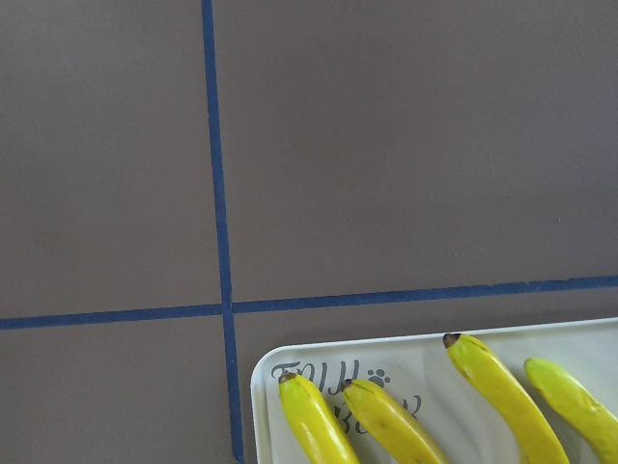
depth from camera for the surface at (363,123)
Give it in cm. The surface at (363,123) sits about 41.0 cm away.
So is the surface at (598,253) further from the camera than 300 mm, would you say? Yes.
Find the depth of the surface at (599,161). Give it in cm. Around 40.0 cm.
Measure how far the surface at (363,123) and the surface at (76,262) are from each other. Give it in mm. About 294 mm.
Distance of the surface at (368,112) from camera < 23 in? Yes.
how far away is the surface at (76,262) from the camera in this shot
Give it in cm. The depth is 41.6 cm.
